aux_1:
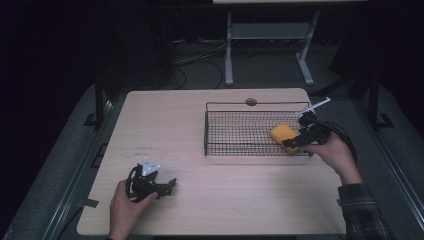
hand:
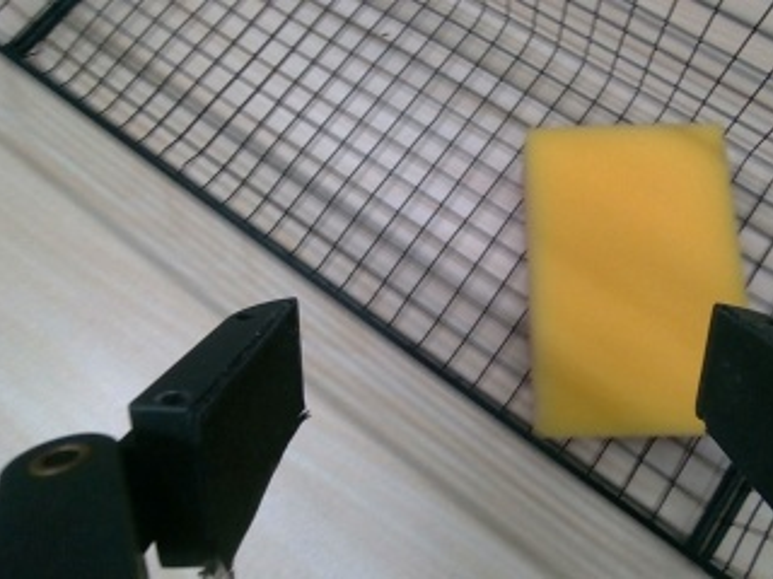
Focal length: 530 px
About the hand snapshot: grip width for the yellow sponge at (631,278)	7.0 cm
